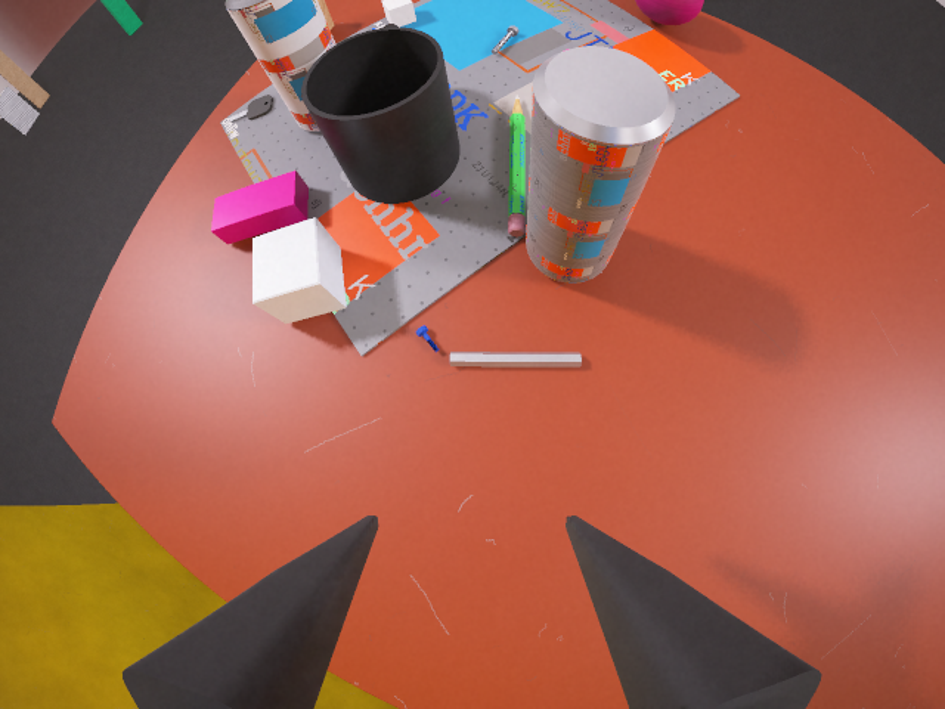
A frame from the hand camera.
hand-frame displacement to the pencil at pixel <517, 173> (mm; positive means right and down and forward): 29, -158, 144
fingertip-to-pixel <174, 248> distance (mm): 322
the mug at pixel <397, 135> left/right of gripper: left
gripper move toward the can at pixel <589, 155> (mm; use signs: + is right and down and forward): 40, -122, 13
